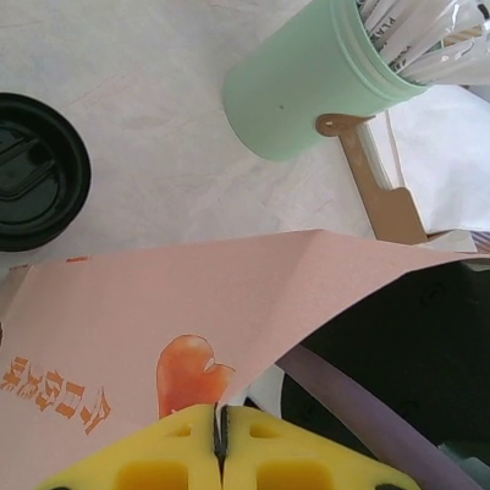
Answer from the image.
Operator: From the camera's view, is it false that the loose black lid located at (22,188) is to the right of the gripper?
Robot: yes
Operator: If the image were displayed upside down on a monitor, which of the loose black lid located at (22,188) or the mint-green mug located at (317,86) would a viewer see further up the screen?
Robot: the loose black lid
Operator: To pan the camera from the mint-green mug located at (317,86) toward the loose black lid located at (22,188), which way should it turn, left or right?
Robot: left
